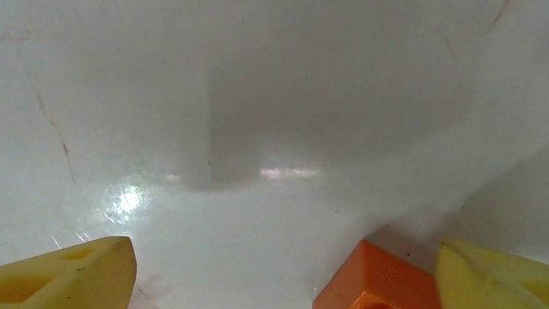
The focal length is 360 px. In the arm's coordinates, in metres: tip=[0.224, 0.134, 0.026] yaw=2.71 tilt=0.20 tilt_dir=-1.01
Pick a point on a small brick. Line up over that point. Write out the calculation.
Small brick: at (374, 306)
Going straight down, the gripper lands at: (292, 225)
Offset right in the picture ≈ 0.023 m
Offset up in the picture ≈ -0.007 m
Picture right, in the arm's axes = (cos(yaw), sin(yaw)) = (cos(2.71), sin(2.71)) = (-0.908, 0.418)
Picture up, in the arm's axes = (-sin(yaw), cos(yaw)) = (-0.418, -0.908)
Move = offset right × picture right + offset up × picture up = 0.023 × (-0.908, 0.418) + (-0.007) × (-0.418, -0.908) = (-0.018, 0.016) m
New position = tip + move = (0.224, 0.134) + (-0.018, 0.016) = (0.206, 0.150) m
Length of the move = √((-0.018)² + 0.016²) = 0.024 m
Lined up before moving (within 0.02 m)? 0.024 ≥ 0.02, so no
